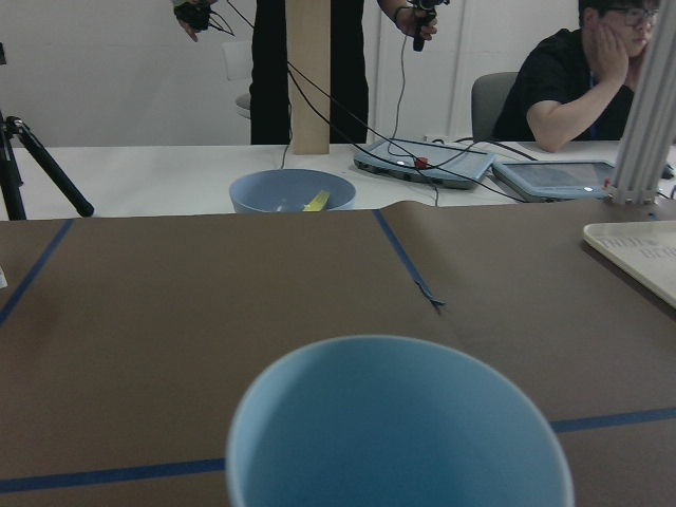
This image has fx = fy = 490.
Comparing the surface at (38, 437) with the surface at (12, 119), the nearer to the camera is the surface at (38, 437).
Measured from the camera, the surface at (258, 181) is 32 inches away.
The Euclidean distance from the surface at (38, 437) to the surface at (258, 181) measures 21 inches.
From the viewpoint of this photo, the surface at (303, 67) is 45 inches away.
In camera coordinates, the surface at (637, 265) has a depth of 22 inches.
Between the surface at (101, 214) and the surface at (457, 183), the one more in the foreground is the surface at (101, 214).
